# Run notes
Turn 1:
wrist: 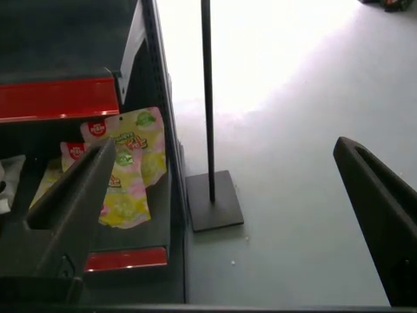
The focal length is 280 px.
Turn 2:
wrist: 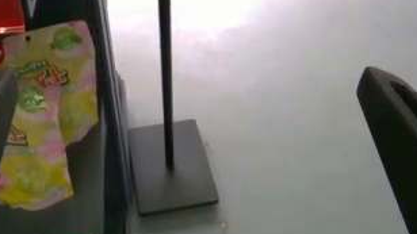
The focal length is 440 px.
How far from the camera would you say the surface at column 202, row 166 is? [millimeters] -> roughly 1248 millimeters
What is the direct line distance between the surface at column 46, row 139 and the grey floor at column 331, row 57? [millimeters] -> roughly 1305 millimeters
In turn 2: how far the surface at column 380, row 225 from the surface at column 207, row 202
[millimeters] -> roughly 469 millimeters
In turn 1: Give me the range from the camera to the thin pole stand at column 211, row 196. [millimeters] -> roughly 1208 millimeters
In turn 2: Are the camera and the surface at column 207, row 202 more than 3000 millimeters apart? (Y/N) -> N
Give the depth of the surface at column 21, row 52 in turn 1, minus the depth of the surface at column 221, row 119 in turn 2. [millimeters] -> -1075 millimeters
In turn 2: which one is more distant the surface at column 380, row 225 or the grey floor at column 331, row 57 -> the grey floor at column 331, row 57
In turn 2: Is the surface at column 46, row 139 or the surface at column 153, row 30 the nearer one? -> the surface at column 46, row 139
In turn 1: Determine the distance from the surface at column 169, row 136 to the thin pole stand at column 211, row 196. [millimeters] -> roughly 497 millimeters
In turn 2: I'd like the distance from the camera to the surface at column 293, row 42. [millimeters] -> roughly 1682 millimeters
